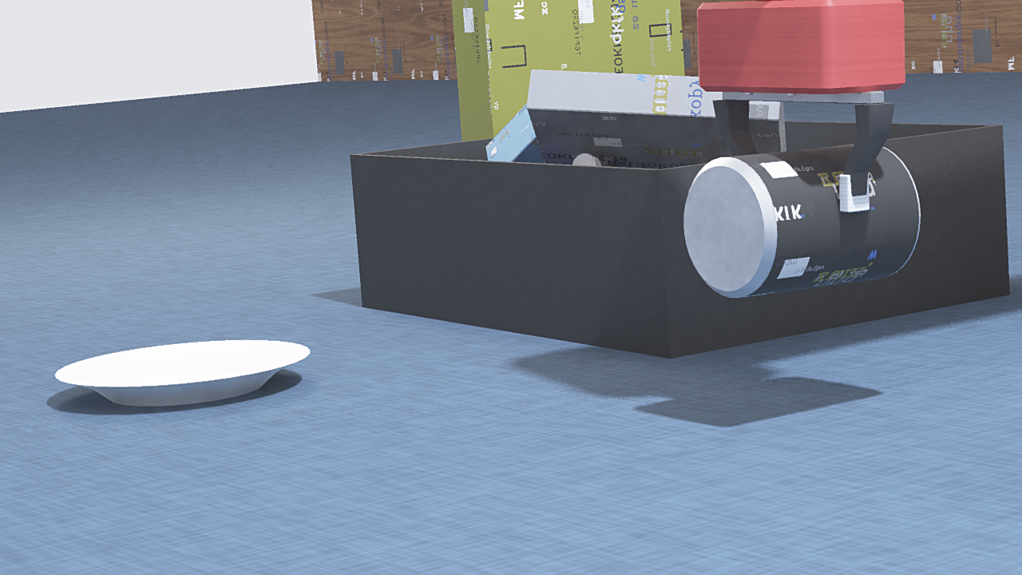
- Taking depth into account, what's the distance between the box at (638, 120) and the can at (797, 222)? In feet, please.
- The 3D distance between the box at (638, 120) and the can at (797, 222) comes to 1.5ft.
- Taking depth into account, what's the distance between the plate at (183, 370) and the point at (782, 79)? In feet, please.
- The 3D distance between the plate at (183, 370) and the point at (782, 79) comes to 1.7ft.
- Taking depth into account, what's the distance between the point at (665, 13) and the point at (686, 380)? In feet, please.
- The 3D distance between the point at (665, 13) and the point at (686, 380) comes to 2.3ft.
- Taking depth into account, what's the distance between the point at (536, 159) and the point at (868, 96)? In feet, please.
- The 3D distance between the point at (536, 159) and the point at (868, 96) comes to 2.0ft.
- Taking depth into account, what's the distance between the point at (867, 296) and the point at (60, 564)? In feet, please.
- The 3D distance between the point at (867, 296) and the point at (60, 564) comes to 2.2ft.
- am i right that the plate at (183, 370) is further from camera than the point at (868, 96)
Return a boolean.
- true
